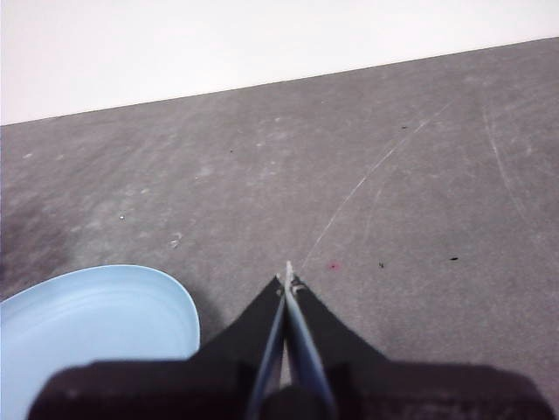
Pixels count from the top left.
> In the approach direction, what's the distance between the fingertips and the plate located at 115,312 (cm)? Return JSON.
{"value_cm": 14.0}
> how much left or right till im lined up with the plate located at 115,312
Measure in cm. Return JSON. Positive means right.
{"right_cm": -13.1}
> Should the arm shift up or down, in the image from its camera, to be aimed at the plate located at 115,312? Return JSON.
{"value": "down"}
